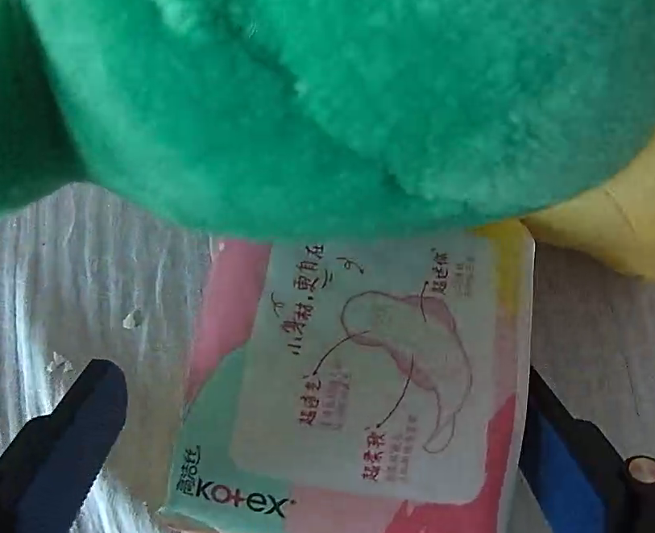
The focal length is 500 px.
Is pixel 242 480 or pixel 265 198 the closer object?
pixel 265 198

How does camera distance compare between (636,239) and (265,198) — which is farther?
(636,239)

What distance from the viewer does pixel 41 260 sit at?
0.149 m

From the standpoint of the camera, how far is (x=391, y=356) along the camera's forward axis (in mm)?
92

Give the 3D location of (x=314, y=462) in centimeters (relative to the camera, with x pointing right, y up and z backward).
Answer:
(-0.2, -3.6, -8.6)

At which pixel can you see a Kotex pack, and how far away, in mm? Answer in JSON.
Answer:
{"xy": [357, 410], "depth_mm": 89}

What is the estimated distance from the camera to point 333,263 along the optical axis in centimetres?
9.8

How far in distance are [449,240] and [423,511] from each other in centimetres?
5.4

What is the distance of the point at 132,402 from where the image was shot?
0.438 feet

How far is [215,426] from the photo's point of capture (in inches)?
3.50

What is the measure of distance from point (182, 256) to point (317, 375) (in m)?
0.075

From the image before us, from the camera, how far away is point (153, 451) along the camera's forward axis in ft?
0.420

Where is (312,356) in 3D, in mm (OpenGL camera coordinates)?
(-3, -17, -92)

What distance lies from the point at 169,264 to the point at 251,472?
3.19 inches

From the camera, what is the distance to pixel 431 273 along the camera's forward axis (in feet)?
0.319

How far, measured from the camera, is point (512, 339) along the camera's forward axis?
3.73 inches

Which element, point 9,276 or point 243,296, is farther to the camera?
point 9,276

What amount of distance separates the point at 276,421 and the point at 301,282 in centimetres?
2.7
